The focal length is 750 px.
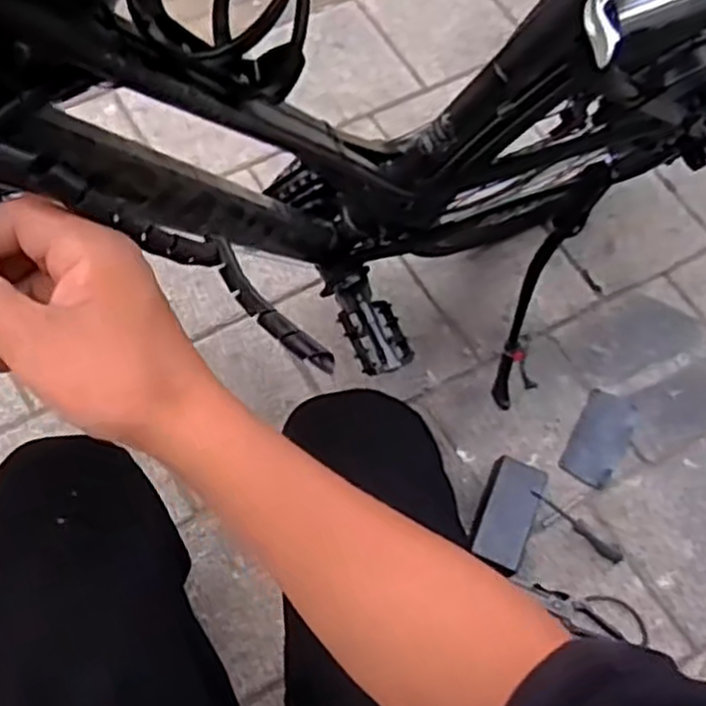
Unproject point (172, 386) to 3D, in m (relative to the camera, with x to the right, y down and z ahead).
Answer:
(-0.080, 0.015, 0.325)

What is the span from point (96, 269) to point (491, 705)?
0.270m

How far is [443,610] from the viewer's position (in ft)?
1.143

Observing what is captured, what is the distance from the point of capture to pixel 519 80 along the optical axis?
757mm

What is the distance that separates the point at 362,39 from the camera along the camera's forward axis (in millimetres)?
1515

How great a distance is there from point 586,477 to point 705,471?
17.8cm

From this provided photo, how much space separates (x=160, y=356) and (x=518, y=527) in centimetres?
85.2

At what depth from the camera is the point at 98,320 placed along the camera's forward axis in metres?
0.316

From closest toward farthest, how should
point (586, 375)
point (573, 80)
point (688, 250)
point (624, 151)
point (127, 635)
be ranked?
point (127, 635), point (573, 80), point (624, 151), point (586, 375), point (688, 250)

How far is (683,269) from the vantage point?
138.4 cm

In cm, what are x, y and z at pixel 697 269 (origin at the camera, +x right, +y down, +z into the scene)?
(55.4, -12.2, 138.8)

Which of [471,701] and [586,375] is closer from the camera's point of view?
[471,701]

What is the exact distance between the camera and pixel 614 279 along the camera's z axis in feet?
4.648

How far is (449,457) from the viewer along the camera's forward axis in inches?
45.33

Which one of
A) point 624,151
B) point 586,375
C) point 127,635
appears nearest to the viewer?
point 127,635

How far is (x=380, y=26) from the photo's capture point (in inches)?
60.34

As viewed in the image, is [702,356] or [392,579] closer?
[392,579]

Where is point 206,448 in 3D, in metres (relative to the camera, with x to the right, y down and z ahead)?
(-0.067, 0.044, 0.331)

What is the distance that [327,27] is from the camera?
1.546 m

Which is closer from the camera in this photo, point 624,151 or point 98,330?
point 98,330

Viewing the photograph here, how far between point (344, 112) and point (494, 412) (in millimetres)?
619

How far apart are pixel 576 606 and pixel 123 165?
0.861m

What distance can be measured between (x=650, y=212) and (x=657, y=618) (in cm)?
68.6
